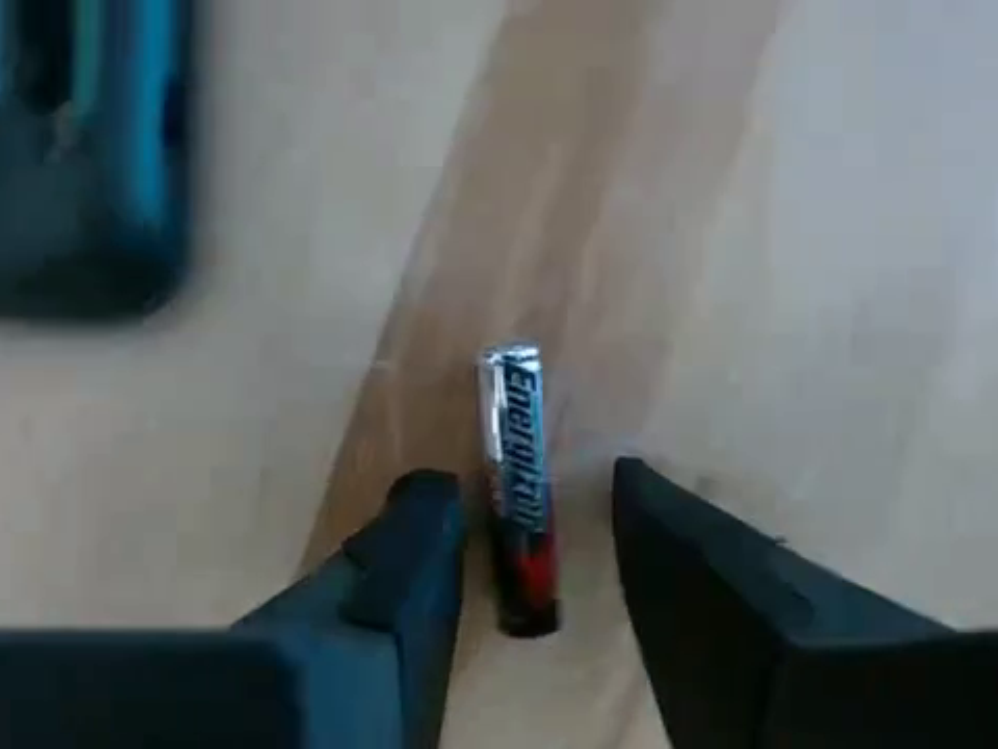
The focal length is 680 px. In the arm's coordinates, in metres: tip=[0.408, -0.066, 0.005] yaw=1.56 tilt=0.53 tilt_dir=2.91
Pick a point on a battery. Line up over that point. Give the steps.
Battery: at (518, 489)
Going straight down, the gripper lands at: (543, 497)
Gap right in the image ≈ -0.008 m
Gap up in the image ≈ 0.001 m
Image right, in the arm's axes = (cos(yaw), sin(yaw)) = (cos(1.56), sin(1.56)) = (0.011, 1.000)
Image up, in the arm's axes = (-sin(yaw), cos(yaw)) = (-1.000, 0.011)
Move = gap right × image right + gap up × image up = -0.008 × (0.011, 1.000) + 0.001 × (-1.000, 0.011) = (-0.001, -0.008) m
New position = tip + move = (0.408, -0.066) + (-0.001, -0.008) = (0.407, -0.074) m
Length of the move = √((-0.001)² + (-0.008)²) = 0.008 m
Lined up to begin with (within 0.02 m)? 0.008 < 0.02, so yes
